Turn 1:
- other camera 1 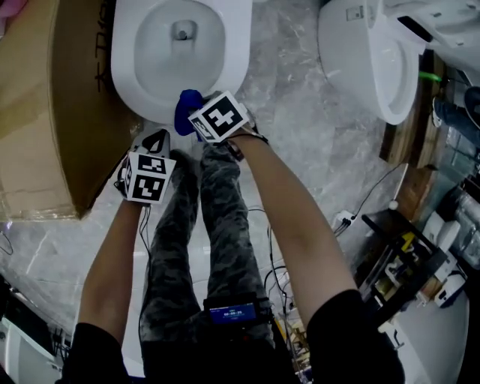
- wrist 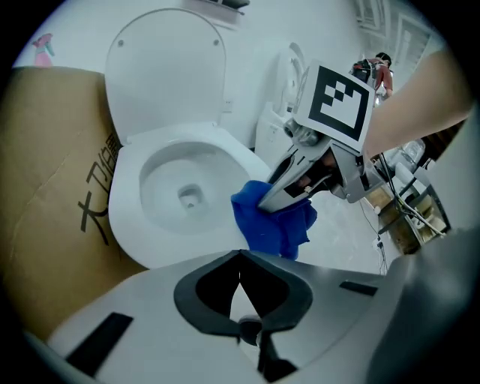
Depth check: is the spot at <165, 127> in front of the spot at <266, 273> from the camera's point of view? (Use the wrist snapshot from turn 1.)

No

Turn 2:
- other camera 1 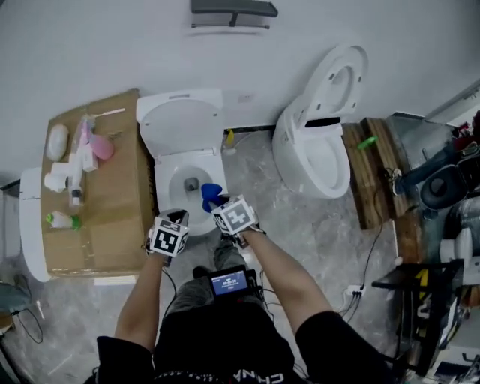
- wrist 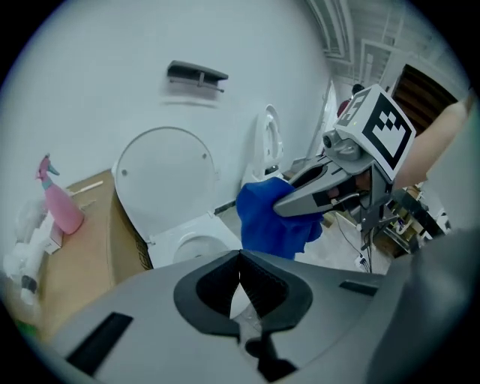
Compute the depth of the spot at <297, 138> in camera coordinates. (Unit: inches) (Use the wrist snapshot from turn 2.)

63.9

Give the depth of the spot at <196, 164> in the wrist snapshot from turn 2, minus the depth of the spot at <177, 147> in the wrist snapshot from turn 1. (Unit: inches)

4.4

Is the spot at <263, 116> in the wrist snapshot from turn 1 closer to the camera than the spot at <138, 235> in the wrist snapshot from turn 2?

No

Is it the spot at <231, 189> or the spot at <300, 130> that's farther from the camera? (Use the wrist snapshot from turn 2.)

spot at <300, 130>

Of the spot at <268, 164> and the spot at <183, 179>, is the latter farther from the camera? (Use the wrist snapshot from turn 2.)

No

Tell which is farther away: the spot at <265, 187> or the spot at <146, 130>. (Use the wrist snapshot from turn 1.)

spot at <146, 130>

